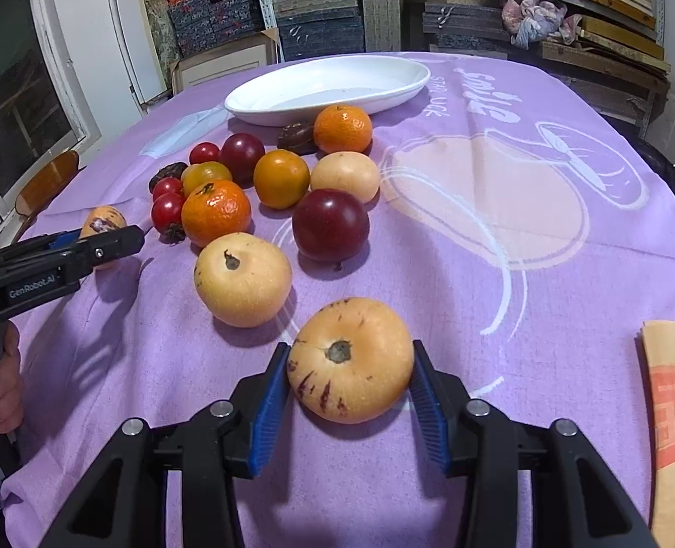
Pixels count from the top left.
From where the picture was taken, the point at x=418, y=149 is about twenty-four centimetres away.
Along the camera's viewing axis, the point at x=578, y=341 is eleven centimetres out.
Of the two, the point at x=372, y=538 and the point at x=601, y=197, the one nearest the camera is the point at x=372, y=538.
